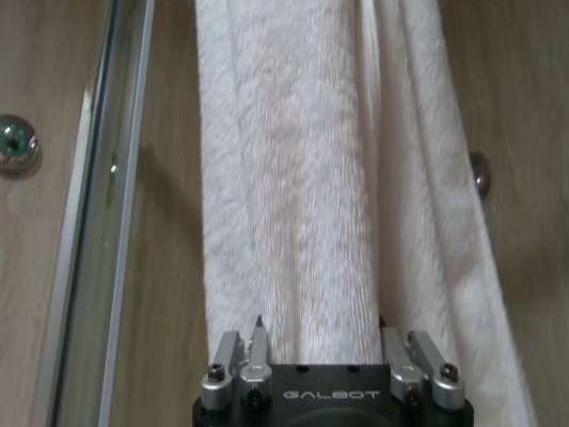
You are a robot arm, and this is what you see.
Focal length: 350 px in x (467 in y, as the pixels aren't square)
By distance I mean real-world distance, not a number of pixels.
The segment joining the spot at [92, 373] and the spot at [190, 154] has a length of 24.7 inches.
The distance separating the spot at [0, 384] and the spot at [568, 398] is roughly 43.0 inches.
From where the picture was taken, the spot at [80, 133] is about 29.9 inches away.
